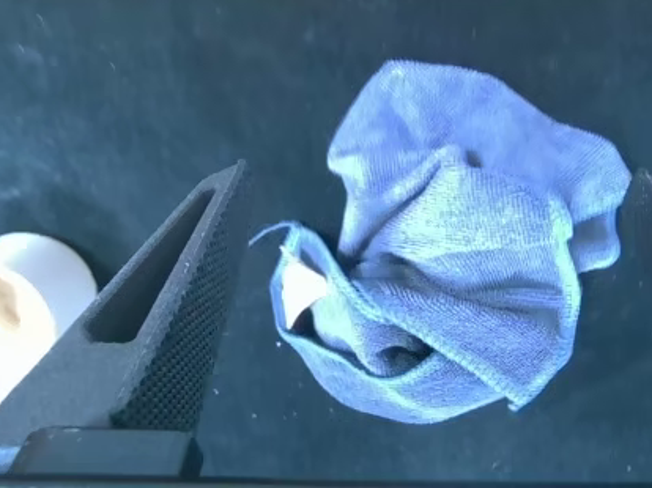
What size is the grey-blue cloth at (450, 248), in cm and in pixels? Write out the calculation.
Actual size ≈ 14.3 cm
Endpoints: (371, 413), (523, 100)
Apparent size = √((523 - 371)² + (413 - 100)²) = 348 px
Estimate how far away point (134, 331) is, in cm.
8.2
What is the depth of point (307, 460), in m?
0.256
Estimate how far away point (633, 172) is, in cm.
21.8
